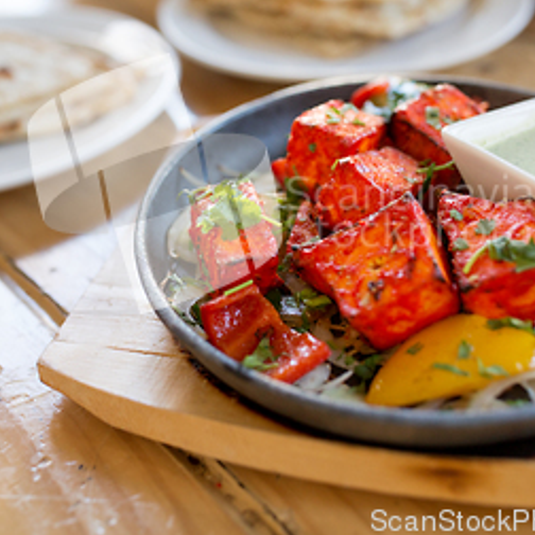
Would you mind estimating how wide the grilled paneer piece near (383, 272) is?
4.3 centimeters
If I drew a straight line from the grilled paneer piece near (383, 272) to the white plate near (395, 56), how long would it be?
25.0 centimeters
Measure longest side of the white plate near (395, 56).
18.7 centimeters
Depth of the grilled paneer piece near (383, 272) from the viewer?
29.8 centimeters
